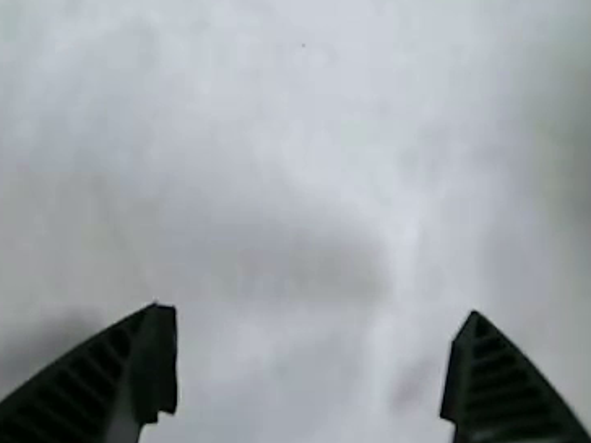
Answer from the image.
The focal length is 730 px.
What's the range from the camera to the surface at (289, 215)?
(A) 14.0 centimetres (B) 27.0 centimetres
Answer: A
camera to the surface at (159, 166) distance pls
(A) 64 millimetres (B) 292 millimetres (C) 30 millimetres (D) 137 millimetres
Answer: D
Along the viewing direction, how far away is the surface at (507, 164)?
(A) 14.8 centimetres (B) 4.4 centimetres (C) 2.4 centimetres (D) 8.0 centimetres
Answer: A
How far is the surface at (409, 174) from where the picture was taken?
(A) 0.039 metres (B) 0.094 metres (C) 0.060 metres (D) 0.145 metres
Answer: D
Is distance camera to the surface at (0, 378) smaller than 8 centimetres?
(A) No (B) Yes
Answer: A
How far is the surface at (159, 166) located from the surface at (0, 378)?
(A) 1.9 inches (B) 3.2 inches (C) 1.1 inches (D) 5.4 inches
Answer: A
